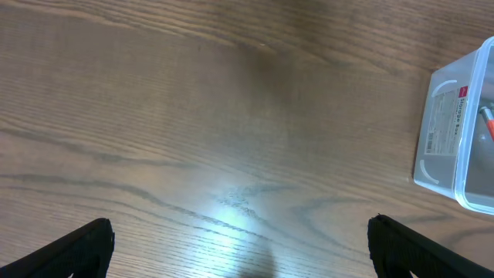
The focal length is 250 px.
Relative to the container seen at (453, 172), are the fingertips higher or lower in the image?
Lower.
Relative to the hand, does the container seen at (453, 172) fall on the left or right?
Right.
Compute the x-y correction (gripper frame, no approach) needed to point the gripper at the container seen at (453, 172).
210 mm to the right; 69 mm down.
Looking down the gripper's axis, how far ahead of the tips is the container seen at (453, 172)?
142 mm.
